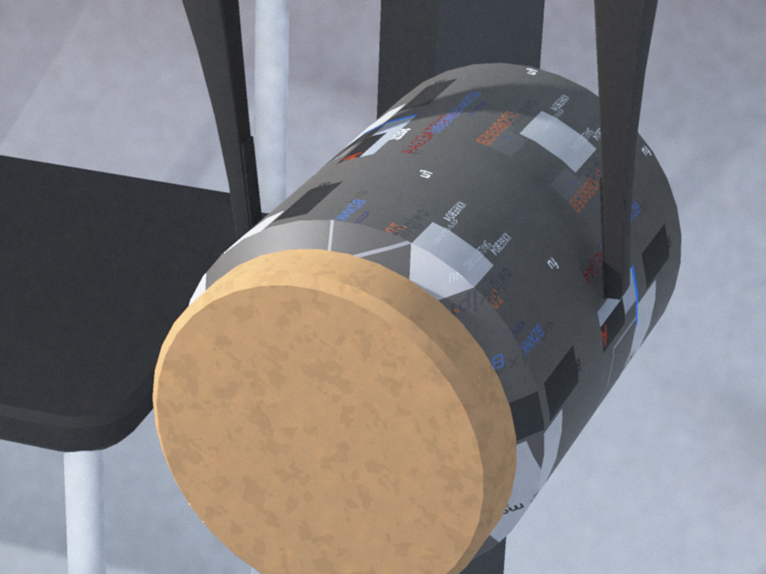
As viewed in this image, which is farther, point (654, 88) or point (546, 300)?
point (654, 88)

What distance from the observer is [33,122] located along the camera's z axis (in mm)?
3198

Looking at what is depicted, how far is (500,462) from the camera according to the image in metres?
0.415

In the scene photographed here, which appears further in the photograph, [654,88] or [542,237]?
[654,88]

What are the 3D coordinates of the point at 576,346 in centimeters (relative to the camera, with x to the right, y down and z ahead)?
(4.0, 1.2, 44.2)

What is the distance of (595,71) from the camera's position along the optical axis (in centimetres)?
348.1

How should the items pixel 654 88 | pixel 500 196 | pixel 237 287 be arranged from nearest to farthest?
pixel 237 287 → pixel 500 196 → pixel 654 88

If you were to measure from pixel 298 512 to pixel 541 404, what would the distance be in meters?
0.056

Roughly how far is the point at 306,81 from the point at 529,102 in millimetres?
2930

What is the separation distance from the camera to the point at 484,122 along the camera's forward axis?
47.1 centimetres

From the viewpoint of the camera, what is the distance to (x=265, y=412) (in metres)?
0.428

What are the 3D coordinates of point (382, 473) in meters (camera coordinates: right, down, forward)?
(0.000, 0.037, 0.423)

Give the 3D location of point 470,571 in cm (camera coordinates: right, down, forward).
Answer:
(5.9, 19.3, 142.9)

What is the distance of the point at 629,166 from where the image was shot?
0.437m

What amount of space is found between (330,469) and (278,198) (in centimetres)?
139.5

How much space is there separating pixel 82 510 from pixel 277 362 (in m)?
1.133

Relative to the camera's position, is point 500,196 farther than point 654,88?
No

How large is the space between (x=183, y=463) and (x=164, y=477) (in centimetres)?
187.2

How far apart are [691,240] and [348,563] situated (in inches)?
98.50

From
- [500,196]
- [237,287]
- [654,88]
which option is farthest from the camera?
[654,88]

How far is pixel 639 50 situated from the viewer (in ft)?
1.387

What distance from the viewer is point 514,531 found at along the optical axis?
87.62 inches

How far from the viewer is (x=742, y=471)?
92.61 inches
